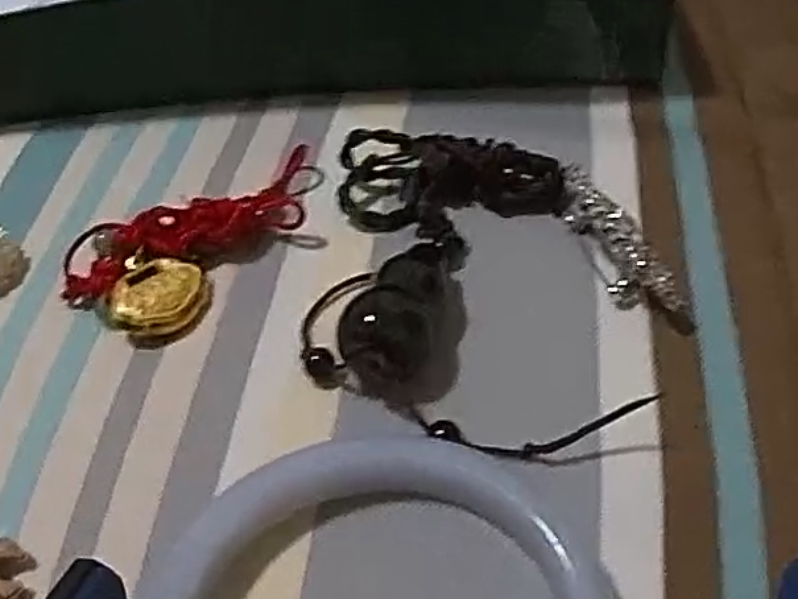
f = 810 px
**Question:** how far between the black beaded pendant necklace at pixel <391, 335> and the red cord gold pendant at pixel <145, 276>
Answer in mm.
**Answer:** Around 56 mm, point to point.

